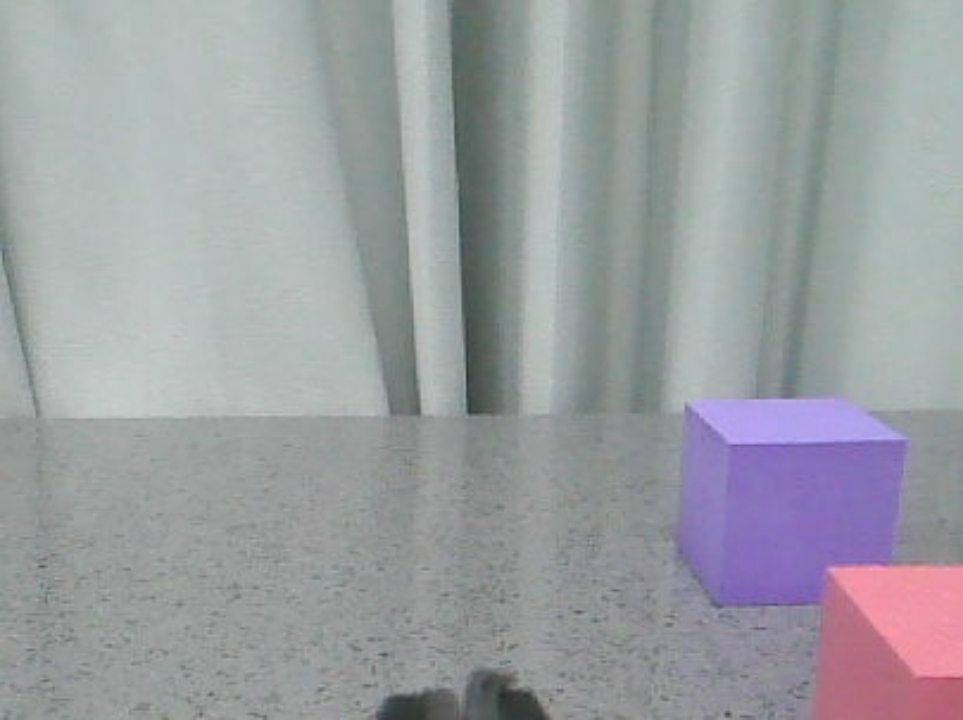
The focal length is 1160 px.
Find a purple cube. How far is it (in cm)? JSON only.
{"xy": [790, 481], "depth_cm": 39.4}
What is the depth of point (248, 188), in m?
0.62
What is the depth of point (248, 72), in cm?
60.0
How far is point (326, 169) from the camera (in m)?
0.62
